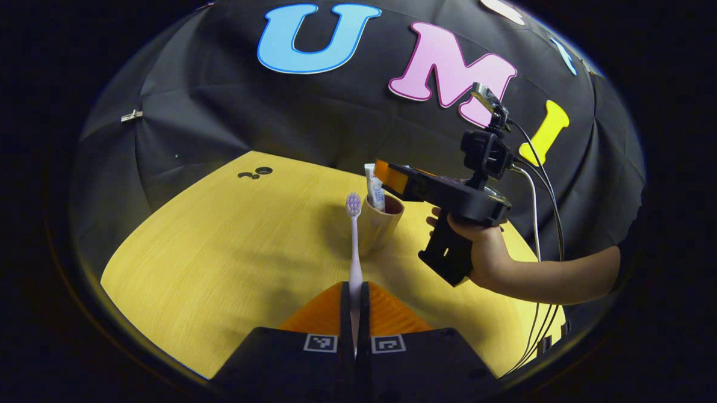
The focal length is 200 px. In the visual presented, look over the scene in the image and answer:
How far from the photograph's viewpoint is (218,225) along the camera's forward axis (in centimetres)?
29.7

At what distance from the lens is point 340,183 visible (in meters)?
0.573

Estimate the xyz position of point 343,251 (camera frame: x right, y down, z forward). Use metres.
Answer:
(-0.028, 0.104, 0.345)

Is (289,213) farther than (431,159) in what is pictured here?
No

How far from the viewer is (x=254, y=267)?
0.835ft

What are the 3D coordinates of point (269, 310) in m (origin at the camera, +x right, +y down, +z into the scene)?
(-0.120, 0.168, 0.202)

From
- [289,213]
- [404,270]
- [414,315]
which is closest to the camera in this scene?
[414,315]

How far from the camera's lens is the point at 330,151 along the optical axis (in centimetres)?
59.8

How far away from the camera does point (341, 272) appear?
0.978 ft

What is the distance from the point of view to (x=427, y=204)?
0.593 meters

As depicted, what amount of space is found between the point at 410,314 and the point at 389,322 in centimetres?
1.5

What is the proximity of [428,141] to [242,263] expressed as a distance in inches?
22.99

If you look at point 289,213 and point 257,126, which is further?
point 257,126

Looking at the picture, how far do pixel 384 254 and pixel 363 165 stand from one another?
0.370 meters

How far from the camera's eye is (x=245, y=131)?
52.5 cm

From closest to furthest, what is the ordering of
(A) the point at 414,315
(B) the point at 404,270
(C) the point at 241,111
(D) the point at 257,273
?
1. (A) the point at 414,315
2. (D) the point at 257,273
3. (B) the point at 404,270
4. (C) the point at 241,111

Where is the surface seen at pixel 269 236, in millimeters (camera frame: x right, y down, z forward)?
(-163, 74, 323)

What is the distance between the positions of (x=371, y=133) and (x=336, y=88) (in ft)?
0.606

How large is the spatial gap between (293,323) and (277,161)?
61.1cm

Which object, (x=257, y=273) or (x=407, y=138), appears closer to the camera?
(x=257, y=273)

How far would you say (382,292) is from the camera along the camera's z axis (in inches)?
4.83

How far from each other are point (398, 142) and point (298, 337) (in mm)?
583

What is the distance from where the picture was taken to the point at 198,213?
299 millimetres
